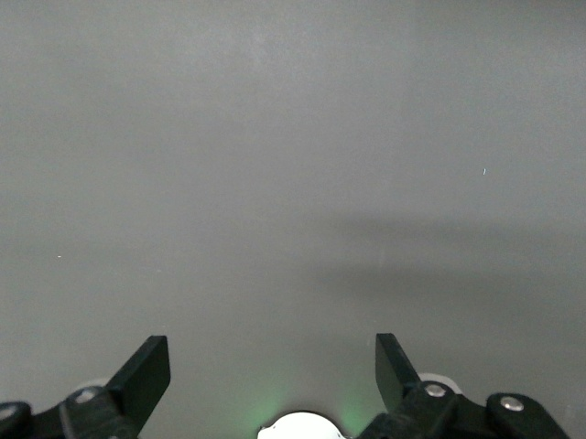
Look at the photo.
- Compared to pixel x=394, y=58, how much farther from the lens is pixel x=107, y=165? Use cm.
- 8.5 centimeters
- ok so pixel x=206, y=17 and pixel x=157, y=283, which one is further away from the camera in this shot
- pixel x=157, y=283
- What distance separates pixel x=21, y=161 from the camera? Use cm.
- 58.7 centimeters
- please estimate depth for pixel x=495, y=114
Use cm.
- 49.5 centimeters
